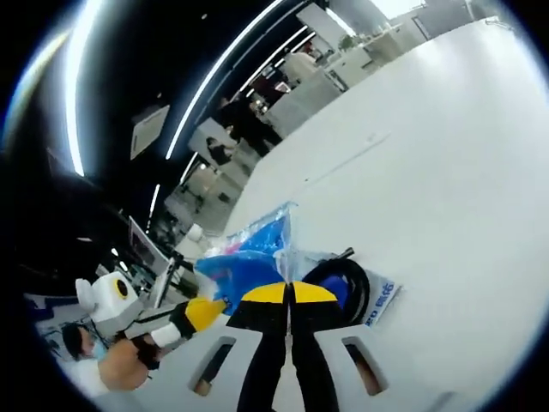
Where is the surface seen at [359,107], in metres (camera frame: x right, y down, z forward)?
(0.254, -0.314, 0.520)

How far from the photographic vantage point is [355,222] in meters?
0.270

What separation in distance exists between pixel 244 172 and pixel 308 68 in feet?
7.911

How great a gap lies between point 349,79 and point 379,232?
117.22 inches

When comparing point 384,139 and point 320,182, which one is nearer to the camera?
point 384,139

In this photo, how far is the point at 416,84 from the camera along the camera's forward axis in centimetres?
33.1

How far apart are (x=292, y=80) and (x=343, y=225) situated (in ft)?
9.048

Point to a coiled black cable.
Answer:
(353, 288)

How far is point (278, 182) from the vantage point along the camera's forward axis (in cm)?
65.2

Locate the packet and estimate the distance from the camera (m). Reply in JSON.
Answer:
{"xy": [381, 305], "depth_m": 0.144}

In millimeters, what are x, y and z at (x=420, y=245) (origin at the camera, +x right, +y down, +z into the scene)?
(158, 52, 163)

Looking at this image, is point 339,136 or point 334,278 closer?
point 334,278

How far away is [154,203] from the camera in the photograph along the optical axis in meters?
4.267

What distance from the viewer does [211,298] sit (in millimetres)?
174

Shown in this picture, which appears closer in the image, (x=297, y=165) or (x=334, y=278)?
(x=334, y=278)

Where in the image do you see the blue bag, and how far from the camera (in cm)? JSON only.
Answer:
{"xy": [244, 266], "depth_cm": 15.0}

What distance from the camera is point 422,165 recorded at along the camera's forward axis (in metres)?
0.218

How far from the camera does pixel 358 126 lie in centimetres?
45.5

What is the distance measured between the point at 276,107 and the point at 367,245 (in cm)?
113.8

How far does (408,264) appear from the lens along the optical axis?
162 mm
